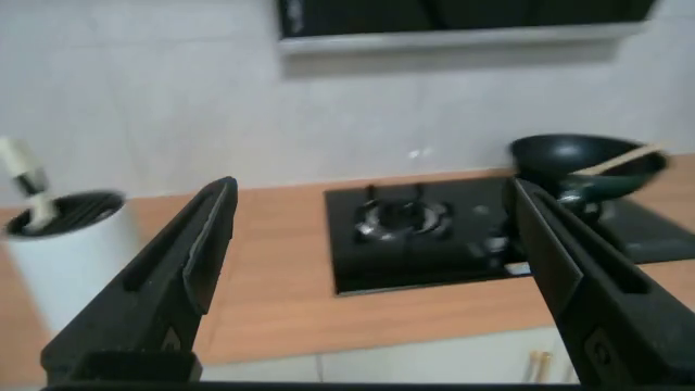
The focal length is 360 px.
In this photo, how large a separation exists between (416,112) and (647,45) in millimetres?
677

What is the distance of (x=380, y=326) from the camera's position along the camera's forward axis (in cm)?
53.7

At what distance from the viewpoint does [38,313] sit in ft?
1.963

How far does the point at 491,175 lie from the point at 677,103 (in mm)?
638

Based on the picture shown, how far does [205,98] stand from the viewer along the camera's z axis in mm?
899

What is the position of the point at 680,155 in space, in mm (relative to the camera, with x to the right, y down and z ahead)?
(1036, -119, 1063)

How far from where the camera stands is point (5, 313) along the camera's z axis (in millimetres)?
604

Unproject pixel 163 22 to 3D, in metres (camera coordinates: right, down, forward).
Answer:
(-0.424, -0.403, 0.811)

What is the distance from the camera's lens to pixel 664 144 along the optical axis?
1102 mm

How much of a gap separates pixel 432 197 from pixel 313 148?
359 mm

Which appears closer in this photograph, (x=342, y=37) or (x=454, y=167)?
(x=342, y=37)

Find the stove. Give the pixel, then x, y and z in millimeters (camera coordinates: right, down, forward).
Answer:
(436,235), at (192, 86, 738)

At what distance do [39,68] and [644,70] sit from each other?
1.613 meters

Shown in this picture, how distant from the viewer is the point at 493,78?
3.156 feet

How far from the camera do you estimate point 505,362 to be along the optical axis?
0.604 metres

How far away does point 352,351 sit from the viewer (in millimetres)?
521

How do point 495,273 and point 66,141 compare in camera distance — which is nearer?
point 495,273

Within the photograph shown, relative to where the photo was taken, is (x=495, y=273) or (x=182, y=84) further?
(x=182, y=84)

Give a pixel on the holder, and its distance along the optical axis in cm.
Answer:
(66, 261), 44.4 cm

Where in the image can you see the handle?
[26,178]
